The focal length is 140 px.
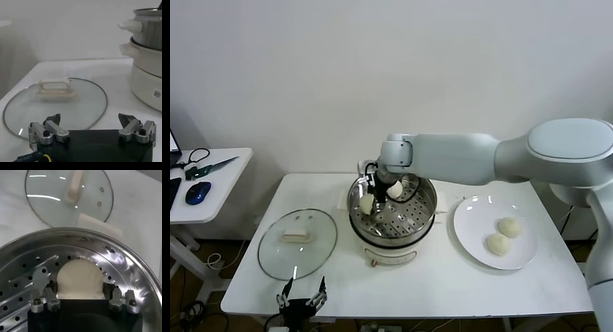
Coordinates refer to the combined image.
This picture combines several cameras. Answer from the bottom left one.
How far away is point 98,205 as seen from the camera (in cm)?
46.4

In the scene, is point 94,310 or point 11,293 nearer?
point 94,310

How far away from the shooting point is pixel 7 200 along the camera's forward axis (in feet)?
1.27

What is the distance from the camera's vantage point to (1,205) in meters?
0.38

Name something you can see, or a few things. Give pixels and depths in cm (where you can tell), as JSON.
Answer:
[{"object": "bun", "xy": [79, 279]}, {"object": "perforated tray", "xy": [15, 291], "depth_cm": 23.8}]

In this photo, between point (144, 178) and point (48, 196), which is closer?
point (48, 196)

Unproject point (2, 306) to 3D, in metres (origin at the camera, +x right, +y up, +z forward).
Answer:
(-0.116, -0.082, 0.205)

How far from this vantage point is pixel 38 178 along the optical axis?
0.42 metres

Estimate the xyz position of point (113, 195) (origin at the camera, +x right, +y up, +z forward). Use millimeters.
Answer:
(107, 185, 488)

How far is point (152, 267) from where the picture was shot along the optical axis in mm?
485

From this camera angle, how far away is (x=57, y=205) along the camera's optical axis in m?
0.42

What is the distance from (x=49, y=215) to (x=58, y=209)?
3.4cm

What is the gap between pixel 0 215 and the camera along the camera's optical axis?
0.38 metres

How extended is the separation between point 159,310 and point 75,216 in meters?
0.32

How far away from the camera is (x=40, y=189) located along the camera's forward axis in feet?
1.37

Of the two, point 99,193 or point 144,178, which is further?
point 144,178

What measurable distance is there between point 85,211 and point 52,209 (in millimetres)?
100

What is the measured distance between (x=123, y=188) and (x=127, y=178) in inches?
1.86
